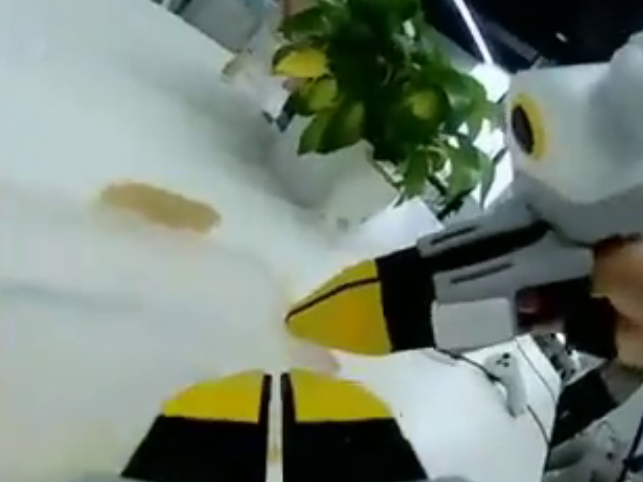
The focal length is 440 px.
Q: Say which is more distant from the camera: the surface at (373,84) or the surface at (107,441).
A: the surface at (373,84)
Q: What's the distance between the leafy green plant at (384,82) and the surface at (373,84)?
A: 1.3 centimetres
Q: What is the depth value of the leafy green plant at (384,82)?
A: 50.1 centimetres
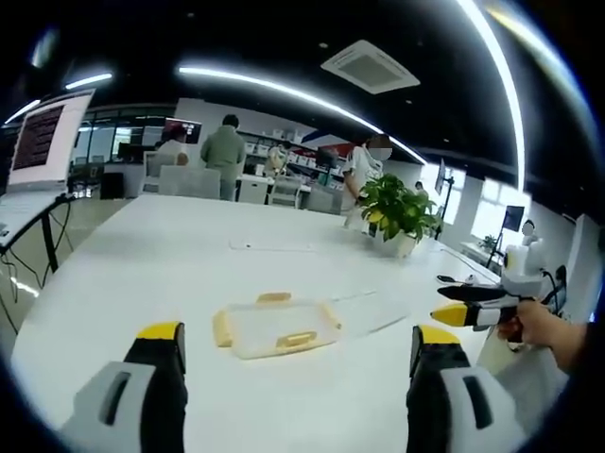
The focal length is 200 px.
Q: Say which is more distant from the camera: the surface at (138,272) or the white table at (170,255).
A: the white table at (170,255)
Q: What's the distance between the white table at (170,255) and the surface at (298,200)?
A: 305.2 centimetres
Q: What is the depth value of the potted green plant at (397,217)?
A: 70.6 centimetres
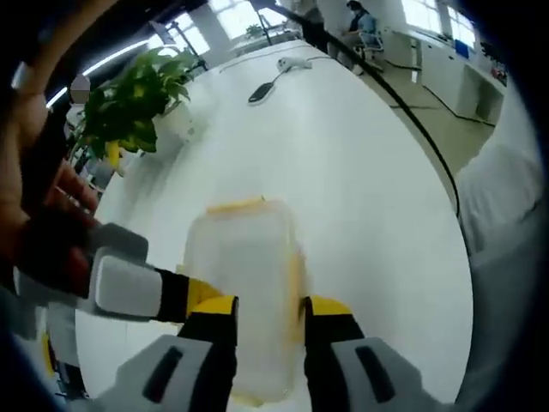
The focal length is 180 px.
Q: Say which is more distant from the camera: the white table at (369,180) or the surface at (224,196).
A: the surface at (224,196)
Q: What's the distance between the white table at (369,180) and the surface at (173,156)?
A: 47.0 centimetres
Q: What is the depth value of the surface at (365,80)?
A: 168.3 centimetres
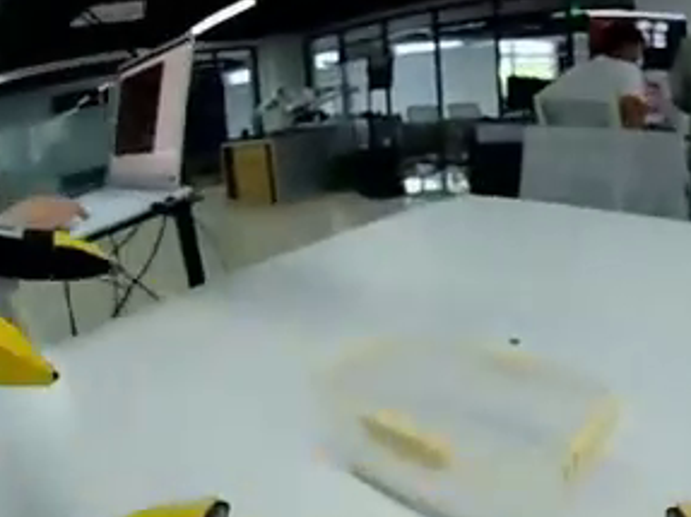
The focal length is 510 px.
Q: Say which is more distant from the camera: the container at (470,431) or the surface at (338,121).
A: the surface at (338,121)
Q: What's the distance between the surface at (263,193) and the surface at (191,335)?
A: 496.0 centimetres
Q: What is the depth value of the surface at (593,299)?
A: 56.1 centimetres
